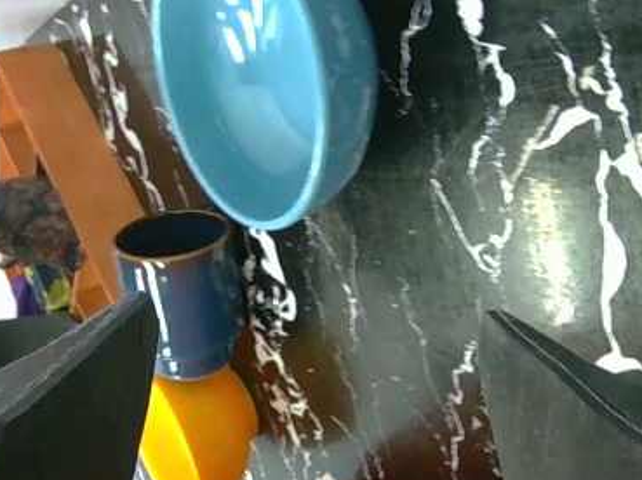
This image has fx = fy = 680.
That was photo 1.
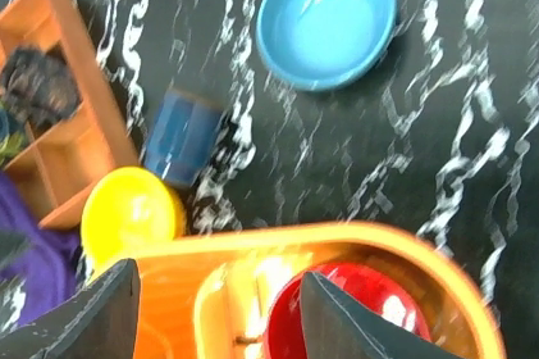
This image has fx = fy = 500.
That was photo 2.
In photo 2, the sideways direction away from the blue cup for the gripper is right.
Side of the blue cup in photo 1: left.
